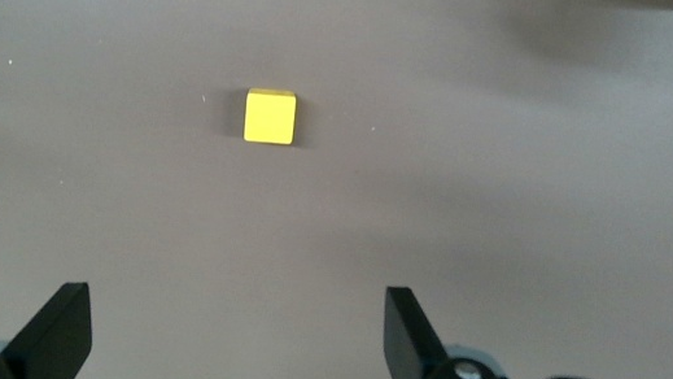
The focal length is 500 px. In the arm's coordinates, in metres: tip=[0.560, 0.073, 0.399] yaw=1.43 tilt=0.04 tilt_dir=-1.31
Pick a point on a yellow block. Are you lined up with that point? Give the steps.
Yellow block: pixel (270, 108)
Where the gripper would land: (274, 128)
Gap right in the image ≈ -0.003 m
Gap up in the image ≈ 0.021 m
Image right, in the arm's axes = (cos(yaw), sin(yaw)) = (cos(1.43), sin(1.43)) = (0.140, 0.990)
Image up, in the arm's axes = (-sin(yaw), cos(yaw)) = (-0.990, 0.140)
Move = gap right × image right + gap up × image up = -0.003 × (0.140, 0.990) + 0.021 × (-0.990, 0.140) = (-0.021, 0.000) m
Goal = tip + move = (0.560, 0.073) + (-0.021, 0.000) = (0.539, 0.073) m
Distance to move = √((-0.021)² + 0.000²) = 0.021 m
Lined up (within 0.02 m)? 0.021 ≥ 0.02, so no
